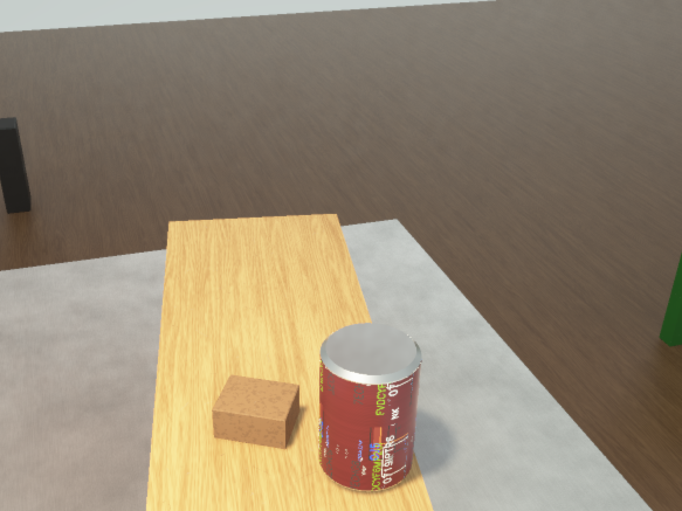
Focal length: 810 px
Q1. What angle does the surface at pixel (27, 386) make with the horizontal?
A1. 0 degrees

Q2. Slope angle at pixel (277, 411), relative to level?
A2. 0 degrees

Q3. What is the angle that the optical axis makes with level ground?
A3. 29 degrees

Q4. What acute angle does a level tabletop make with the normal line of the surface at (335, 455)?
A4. 0 degrees

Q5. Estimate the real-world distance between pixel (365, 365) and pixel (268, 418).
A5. 11.4 cm

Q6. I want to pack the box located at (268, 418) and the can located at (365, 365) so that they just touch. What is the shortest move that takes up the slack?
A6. 2.8 cm

